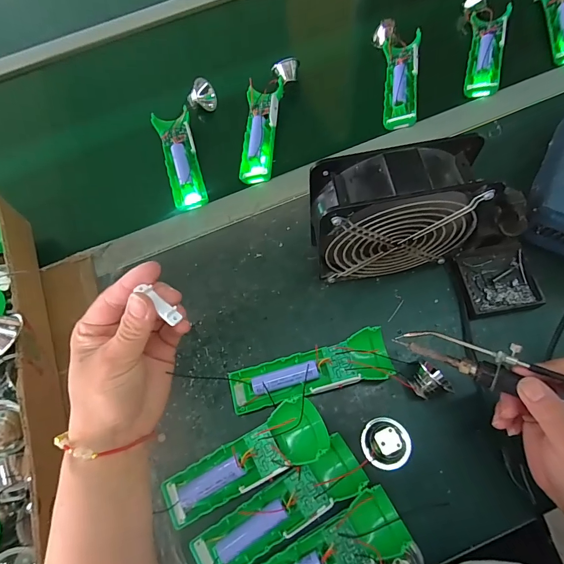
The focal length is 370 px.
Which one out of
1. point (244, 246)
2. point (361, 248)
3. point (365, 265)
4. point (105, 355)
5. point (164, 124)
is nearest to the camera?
point (105, 355)

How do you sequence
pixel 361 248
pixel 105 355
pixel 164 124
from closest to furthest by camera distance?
pixel 105 355 < pixel 361 248 < pixel 164 124

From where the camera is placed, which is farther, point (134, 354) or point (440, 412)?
point (440, 412)

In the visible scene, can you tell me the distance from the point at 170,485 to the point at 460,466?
268 millimetres

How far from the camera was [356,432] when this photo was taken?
1.177ft

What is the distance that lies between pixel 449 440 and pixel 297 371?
157 millimetres

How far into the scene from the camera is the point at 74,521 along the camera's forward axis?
227 millimetres

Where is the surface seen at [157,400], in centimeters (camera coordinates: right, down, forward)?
(-9.1, 8.7, 27.3)

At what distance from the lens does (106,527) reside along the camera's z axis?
0.761ft

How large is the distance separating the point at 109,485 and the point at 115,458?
16 mm

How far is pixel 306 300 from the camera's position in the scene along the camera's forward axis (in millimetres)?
414

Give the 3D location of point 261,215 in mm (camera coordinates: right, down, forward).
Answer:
(-25, -82, 453)

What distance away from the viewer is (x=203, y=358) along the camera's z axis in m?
0.400

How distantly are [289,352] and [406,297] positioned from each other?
142 millimetres

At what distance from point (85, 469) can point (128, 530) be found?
0.049 m

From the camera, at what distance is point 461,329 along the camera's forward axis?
1.267 feet

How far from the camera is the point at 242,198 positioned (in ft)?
1.517

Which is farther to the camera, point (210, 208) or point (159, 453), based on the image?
point (210, 208)

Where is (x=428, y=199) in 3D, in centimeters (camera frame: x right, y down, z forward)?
(11.5, -6.4, 28.9)

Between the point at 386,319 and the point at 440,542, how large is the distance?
0.201 m

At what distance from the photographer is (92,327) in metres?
0.251

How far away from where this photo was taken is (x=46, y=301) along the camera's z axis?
1.418 ft

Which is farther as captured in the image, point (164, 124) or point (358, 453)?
point (164, 124)
